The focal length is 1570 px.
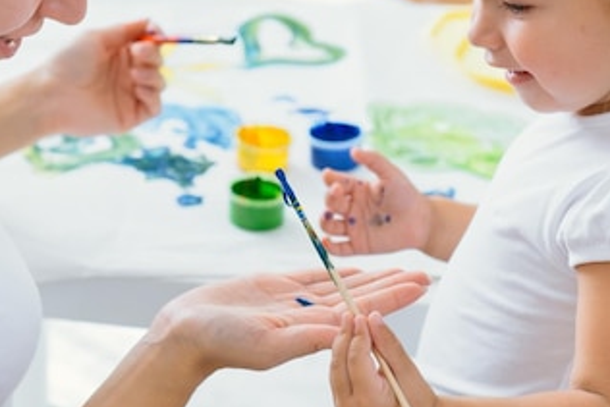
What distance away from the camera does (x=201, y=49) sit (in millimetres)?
1948

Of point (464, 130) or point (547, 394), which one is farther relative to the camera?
point (464, 130)

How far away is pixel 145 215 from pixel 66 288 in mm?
131

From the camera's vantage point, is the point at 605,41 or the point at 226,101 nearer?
the point at 605,41

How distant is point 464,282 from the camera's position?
1.33 meters

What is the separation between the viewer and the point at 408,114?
5.96 ft

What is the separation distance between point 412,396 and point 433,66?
33.3 inches

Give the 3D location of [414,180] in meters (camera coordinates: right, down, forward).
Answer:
(0.12, -0.02, 1.69)

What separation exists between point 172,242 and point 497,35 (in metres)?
0.44

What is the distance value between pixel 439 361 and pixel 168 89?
2.05ft

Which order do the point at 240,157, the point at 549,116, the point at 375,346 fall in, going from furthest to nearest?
the point at 240,157 → the point at 549,116 → the point at 375,346

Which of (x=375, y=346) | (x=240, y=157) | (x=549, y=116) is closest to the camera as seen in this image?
(x=375, y=346)

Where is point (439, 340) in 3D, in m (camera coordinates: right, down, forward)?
(0.12, 0.12, 1.37)

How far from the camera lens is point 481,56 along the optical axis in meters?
1.92

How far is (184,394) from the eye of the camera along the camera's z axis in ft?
3.80

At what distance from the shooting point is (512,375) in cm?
131

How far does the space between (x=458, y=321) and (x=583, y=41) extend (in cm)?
27

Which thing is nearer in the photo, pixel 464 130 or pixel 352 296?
pixel 352 296

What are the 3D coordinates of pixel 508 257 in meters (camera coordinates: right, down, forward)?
(0.16, 0.04, 1.29)

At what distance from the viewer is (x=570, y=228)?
3.95 ft

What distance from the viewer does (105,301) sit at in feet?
4.97

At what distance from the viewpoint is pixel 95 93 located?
1645mm

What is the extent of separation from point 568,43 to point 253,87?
0.70 meters
